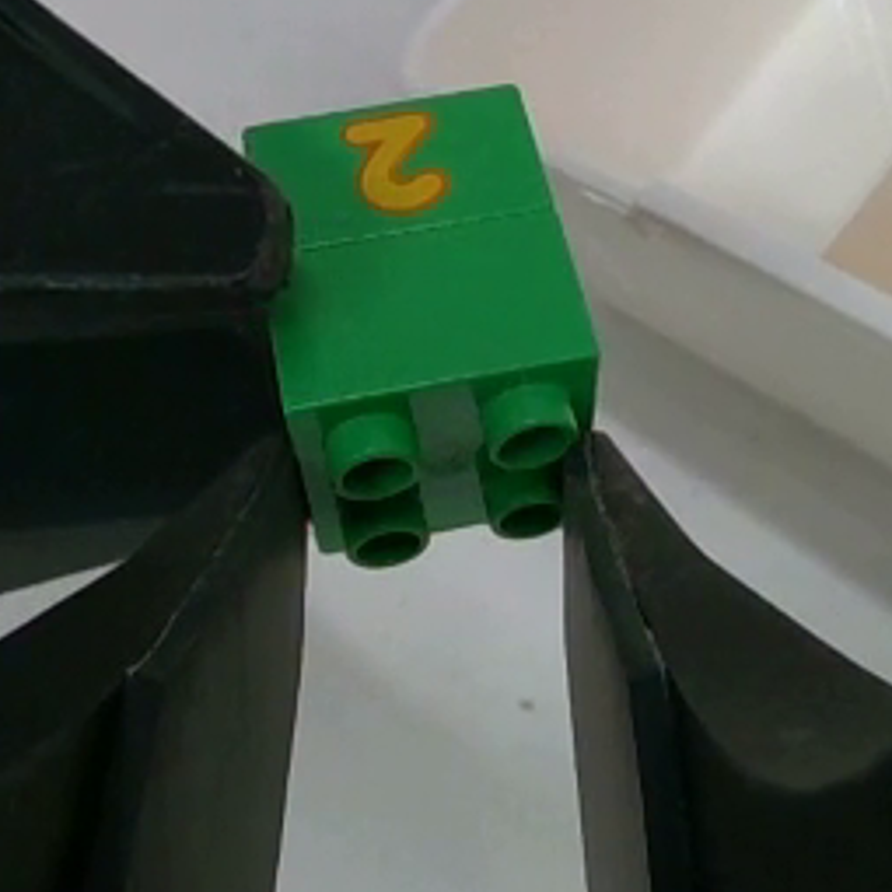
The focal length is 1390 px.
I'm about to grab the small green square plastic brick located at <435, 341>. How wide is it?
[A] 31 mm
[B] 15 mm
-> [A] 31 mm
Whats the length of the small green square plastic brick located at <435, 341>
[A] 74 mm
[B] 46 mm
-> [B] 46 mm
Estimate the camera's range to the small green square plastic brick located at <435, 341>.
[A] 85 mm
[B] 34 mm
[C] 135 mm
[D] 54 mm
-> [C] 135 mm
